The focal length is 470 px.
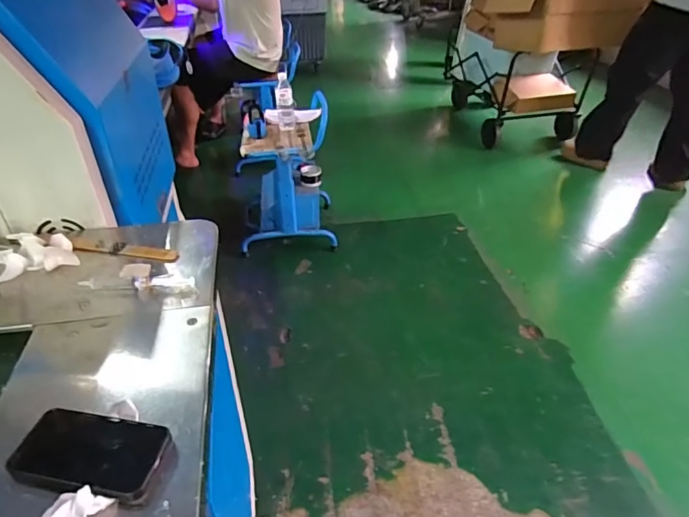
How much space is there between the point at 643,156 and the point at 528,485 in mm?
1944

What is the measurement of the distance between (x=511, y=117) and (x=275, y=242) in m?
1.540

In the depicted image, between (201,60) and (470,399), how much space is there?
6.003 ft

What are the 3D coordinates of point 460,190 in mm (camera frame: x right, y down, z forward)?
(563, -329, 2352)

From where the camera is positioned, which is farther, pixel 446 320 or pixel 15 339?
pixel 446 320

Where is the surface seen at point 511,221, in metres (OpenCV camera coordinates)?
(0.727, -0.163, 2.124)

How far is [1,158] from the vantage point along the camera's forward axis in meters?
0.711

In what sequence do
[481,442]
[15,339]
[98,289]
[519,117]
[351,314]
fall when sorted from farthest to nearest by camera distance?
[519,117], [351,314], [481,442], [98,289], [15,339]

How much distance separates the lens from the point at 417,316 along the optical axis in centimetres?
159.7

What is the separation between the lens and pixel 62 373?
0.535 metres

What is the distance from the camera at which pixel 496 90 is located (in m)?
2.580

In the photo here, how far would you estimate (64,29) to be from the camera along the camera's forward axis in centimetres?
75.8

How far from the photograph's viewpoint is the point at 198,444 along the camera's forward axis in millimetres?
475

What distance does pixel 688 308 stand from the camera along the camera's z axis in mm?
1743

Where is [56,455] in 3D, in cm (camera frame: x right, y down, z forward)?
(-29.0, 19.8, 45.9)

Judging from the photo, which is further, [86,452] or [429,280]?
[429,280]

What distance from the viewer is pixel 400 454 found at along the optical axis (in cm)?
126.8

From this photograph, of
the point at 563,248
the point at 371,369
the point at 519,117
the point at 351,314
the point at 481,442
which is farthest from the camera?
the point at 519,117

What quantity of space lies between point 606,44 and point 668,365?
1.514m

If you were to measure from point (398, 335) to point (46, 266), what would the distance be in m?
1.101

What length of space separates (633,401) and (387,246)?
1018 mm

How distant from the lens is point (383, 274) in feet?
5.830

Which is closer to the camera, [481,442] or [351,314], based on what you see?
[481,442]
